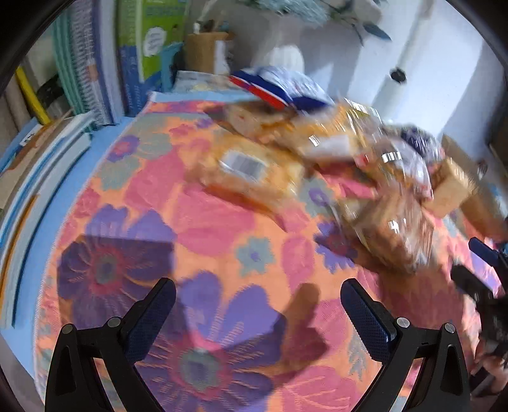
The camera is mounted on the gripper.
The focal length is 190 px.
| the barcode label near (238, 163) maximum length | 3 cm. |
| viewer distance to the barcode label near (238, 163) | 13 cm. |
